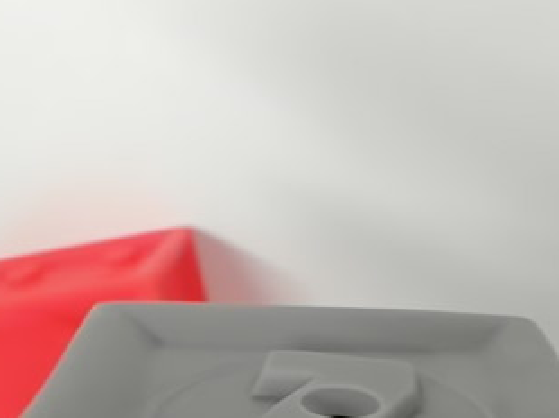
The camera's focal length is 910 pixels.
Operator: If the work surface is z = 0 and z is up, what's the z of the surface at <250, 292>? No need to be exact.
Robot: 0cm.
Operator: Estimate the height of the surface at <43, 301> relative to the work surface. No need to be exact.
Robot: 5cm.
